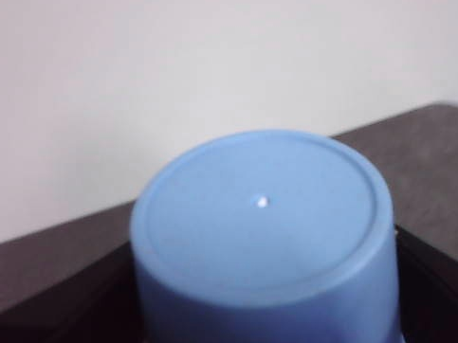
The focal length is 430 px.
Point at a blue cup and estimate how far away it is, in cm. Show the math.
Position in the image: (264, 249)
Endpoints: (138, 279), (393, 244)
Apparent size = sqrt((393 - 138)**2 + (279 - 244)**2) = 257 px
Physical size ~ 5.2 cm
Distance = focal length * physical size / apparent size = 430 * 5.2 / 257 = 8.7 cm
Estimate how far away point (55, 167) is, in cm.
65.6
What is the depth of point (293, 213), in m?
0.09
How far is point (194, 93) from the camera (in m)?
0.72
